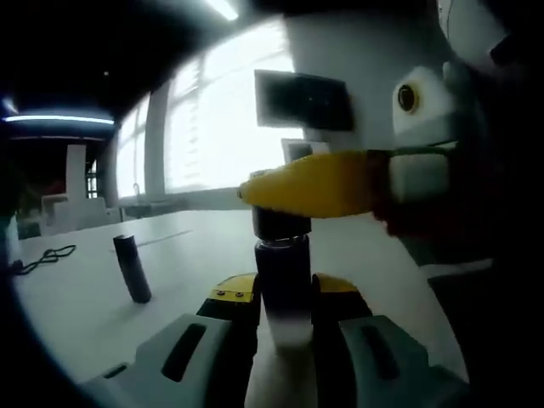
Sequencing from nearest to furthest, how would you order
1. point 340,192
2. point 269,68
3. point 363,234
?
point 340,192
point 363,234
point 269,68

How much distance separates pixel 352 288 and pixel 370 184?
2.35 inches

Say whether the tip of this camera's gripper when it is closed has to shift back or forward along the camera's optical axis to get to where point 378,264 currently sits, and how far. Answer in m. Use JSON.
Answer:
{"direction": "forward", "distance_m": 0.089}

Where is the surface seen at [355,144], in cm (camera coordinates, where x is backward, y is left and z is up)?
(-111.1, -53.6, 36.3)

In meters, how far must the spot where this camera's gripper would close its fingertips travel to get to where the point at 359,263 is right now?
0.17

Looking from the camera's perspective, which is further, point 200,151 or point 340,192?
point 200,151

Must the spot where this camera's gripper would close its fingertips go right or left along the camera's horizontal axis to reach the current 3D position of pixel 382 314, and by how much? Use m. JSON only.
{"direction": "right", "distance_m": 0.098}

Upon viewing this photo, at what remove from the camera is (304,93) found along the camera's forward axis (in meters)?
0.94

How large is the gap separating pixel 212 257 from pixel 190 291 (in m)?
0.12

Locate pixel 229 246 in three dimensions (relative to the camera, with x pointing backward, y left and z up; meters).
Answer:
(-0.372, 0.105, -0.108)

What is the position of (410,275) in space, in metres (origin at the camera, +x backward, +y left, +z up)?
(-0.161, -0.166, -0.097)

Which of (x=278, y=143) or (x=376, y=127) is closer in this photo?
(x=376, y=127)

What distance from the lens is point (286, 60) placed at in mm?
1267

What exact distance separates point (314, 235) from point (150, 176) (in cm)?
261.5

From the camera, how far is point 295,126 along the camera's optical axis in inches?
37.15

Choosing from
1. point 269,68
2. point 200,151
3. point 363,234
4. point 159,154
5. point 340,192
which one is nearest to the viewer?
point 340,192

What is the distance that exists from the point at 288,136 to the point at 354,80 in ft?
2.27

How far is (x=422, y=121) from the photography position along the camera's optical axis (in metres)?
0.09

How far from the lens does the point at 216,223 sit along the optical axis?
0.65 meters

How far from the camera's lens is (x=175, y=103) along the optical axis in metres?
1.88

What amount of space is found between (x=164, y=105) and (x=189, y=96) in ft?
2.02

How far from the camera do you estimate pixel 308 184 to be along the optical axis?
0.215 ft

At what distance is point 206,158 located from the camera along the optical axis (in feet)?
5.47

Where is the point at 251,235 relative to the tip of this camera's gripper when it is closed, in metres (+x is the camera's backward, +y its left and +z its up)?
(-0.332, 0.065, -0.049)

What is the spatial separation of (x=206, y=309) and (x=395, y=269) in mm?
227

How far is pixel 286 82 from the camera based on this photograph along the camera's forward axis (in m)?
0.90

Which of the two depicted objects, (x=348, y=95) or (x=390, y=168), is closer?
(x=390, y=168)
